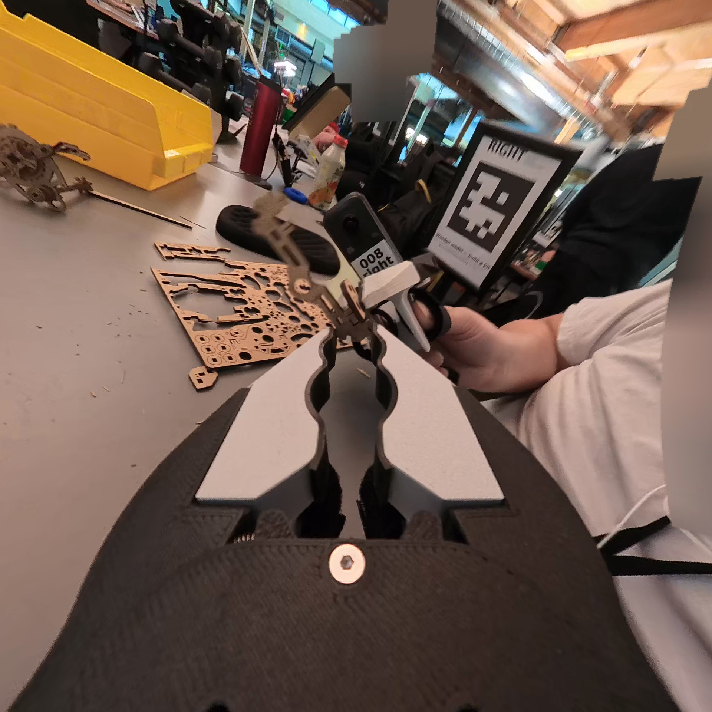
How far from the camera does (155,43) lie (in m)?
3.155

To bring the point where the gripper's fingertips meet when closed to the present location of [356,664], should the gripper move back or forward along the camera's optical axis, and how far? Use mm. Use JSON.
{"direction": "back", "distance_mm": 113}

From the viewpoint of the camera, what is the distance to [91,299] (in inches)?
8.83

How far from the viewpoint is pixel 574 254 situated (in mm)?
973

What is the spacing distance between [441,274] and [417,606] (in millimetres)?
835

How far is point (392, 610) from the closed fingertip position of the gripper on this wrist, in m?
0.120

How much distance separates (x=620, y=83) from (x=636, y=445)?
287.48 inches

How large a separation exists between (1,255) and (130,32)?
4.681 m

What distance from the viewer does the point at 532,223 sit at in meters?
0.601

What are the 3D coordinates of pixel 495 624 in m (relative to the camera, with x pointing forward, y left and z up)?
(0.043, -0.020, -0.039)

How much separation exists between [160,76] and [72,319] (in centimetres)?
102.2

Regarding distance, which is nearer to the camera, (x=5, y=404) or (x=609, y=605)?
(x=609, y=605)

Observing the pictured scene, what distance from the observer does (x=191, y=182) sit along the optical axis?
498 mm

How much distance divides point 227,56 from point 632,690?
4.587 ft

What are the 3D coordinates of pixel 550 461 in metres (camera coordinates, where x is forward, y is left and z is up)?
(0.277, -0.180, -0.098)

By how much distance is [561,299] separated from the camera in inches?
45.09

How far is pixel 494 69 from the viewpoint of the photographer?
16.329ft

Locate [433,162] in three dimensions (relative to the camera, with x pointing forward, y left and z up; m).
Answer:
(1.219, -0.315, 0.787)

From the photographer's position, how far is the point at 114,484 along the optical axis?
0.477ft

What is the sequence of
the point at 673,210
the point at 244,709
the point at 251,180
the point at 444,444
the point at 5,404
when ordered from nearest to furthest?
1. the point at 244,709
2. the point at 444,444
3. the point at 5,404
4. the point at 251,180
5. the point at 673,210

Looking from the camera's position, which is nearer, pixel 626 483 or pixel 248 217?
pixel 626 483

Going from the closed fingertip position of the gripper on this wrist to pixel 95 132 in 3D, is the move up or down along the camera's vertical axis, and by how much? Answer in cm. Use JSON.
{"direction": "up", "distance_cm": 25.1}

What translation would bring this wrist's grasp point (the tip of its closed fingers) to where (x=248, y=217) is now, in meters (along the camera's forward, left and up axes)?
(0.285, 0.157, 0.188)

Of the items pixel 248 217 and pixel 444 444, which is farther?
pixel 248 217

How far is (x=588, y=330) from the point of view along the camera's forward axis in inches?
14.00

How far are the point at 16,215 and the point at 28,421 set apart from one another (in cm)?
22.7

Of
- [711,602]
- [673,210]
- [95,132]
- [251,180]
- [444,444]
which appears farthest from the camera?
[673,210]
